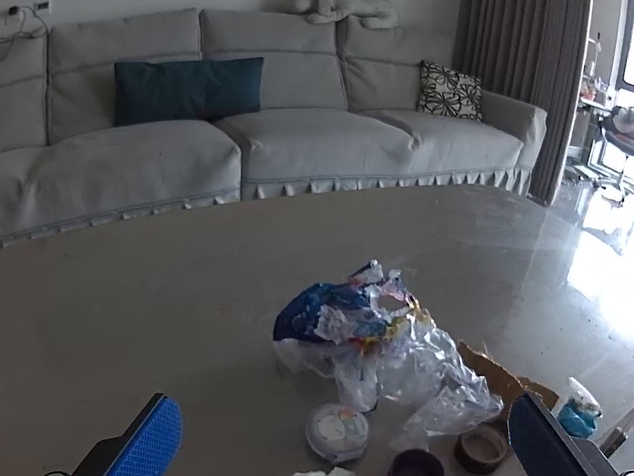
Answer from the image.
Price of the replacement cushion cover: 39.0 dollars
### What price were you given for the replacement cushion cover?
The replacement cushion cover is priced at 39.0 dollars.

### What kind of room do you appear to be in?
A living room

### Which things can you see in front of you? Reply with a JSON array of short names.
["grey sofa", "dark teal cushion", "patterned cushion", "curtain", "table", "crumpled plastic packaging", "round printed container", "dark round object", "brown round object", "torn cardboard"]

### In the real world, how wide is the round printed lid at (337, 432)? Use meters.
0.053 m

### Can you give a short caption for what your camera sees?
Crumpled plastic packaging and small round items lie on a table in front of a grey sofa.

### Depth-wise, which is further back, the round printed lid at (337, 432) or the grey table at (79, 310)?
the grey table

